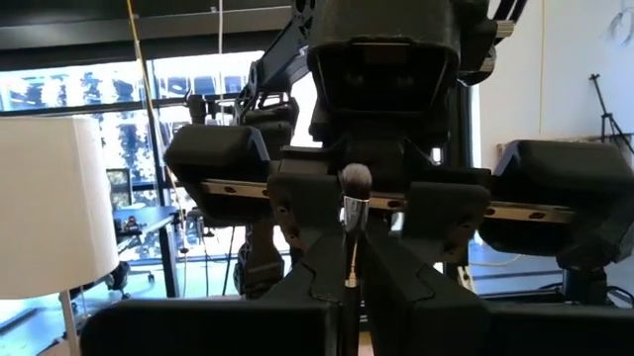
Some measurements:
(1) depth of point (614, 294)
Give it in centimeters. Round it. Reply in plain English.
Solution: The distance from the camera to point (614, 294) is 58 centimeters.
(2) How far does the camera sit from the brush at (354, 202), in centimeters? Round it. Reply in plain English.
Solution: From where the picture was taken, the brush at (354, 202) is about 10 centimeters away.
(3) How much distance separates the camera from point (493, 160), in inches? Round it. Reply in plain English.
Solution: Point (493, 160) sits 123 inches from the camera.
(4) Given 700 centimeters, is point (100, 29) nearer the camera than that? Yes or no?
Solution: Yes.
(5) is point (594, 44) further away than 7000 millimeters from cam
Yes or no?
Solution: No.
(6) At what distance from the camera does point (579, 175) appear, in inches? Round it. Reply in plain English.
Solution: Point (579, 175) sits 5 inches from the camera.
